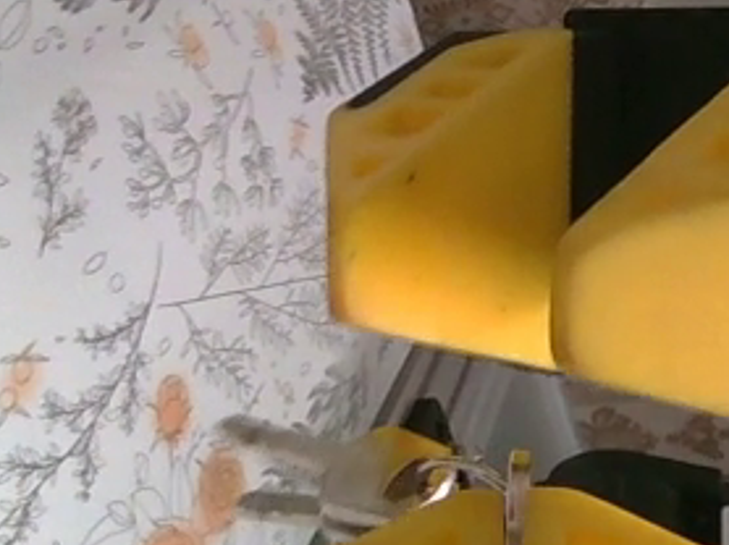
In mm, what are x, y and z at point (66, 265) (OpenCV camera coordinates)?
(-88, -3, 319)

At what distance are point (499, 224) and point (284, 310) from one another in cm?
28.6

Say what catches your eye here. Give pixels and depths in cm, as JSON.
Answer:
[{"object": "key", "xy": [512, 512], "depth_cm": 8.6}]

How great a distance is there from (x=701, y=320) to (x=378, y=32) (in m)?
0.459

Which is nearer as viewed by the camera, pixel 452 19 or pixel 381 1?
pixel 381 1

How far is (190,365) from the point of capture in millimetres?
368

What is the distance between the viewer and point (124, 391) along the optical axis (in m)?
0.337

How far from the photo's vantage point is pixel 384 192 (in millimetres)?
128

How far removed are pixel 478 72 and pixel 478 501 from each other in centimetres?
8.3

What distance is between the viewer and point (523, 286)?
15.4 centimetres

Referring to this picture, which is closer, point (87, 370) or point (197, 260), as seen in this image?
point (87, 370)

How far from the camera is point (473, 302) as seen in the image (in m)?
0.145

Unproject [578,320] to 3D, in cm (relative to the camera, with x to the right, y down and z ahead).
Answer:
(2.2, 0.5, 10.4)

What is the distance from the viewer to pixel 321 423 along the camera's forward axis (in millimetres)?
445

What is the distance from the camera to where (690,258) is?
0.101 metres

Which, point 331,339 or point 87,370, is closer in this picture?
point 87,370

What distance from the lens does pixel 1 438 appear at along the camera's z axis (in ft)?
0.955

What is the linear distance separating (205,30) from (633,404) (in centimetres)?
45.4
